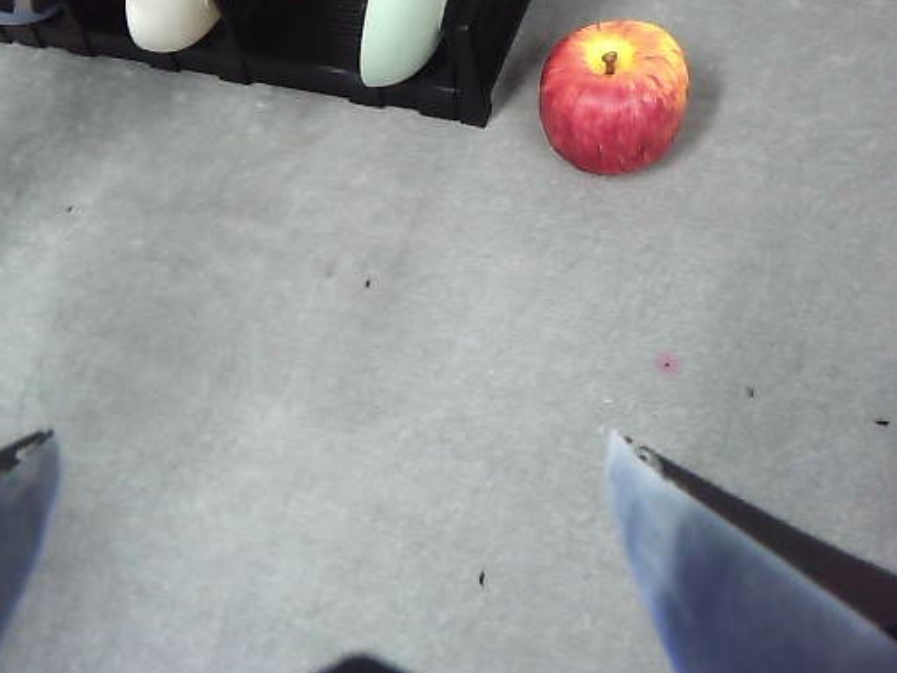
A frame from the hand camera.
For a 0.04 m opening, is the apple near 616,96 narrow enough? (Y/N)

N

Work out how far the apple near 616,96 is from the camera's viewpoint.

That's 37.7 cm.

